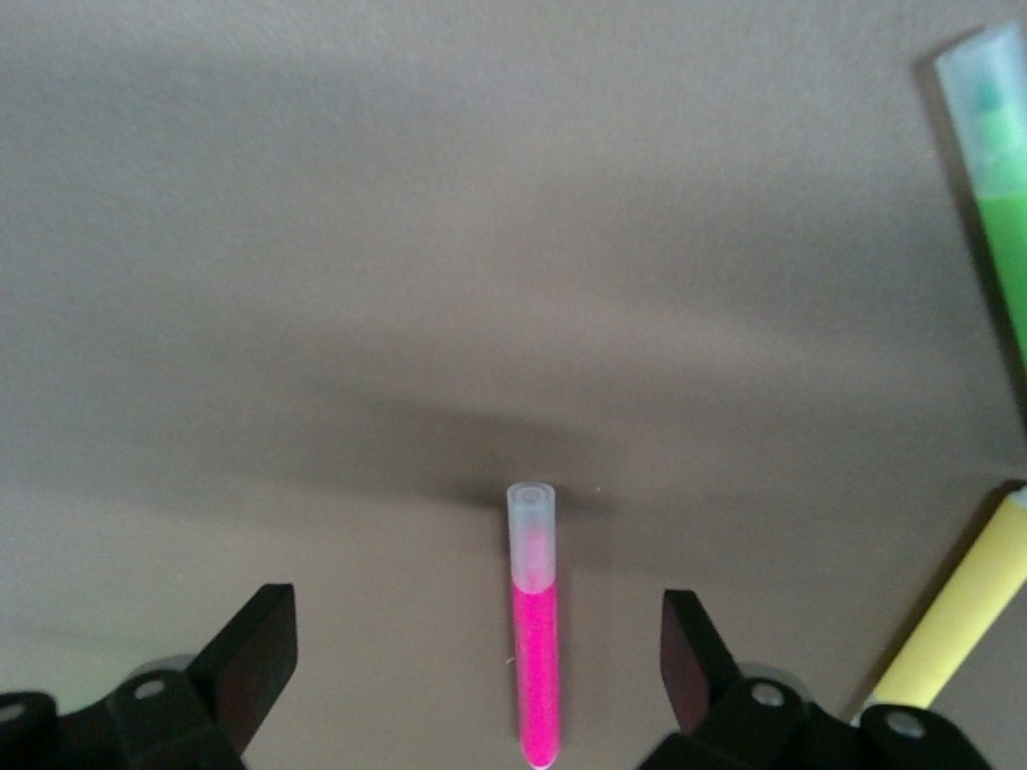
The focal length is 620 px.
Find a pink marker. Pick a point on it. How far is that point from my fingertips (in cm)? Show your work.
Where the fingertips would meet: pixel (479, 626), depth ~ 16.4 cm
Pink marker: pixel (530, 501), depth ~ 20.1 cm
Forward = object depth - fingertip depth = 20.1 - 16.4 = 3.7 cm
Right of the fingertips ~ 1.4 cm
Down from the fingertips ~ -2.7 cm
Distance = sqrt(forward**2 + right**2 + down**2) = sqrt(3.7**2 + 1.4**2 + (-2.7)**2) = 4.8 cm
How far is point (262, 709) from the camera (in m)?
0.13
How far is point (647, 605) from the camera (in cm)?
22.0
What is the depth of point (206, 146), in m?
0.17
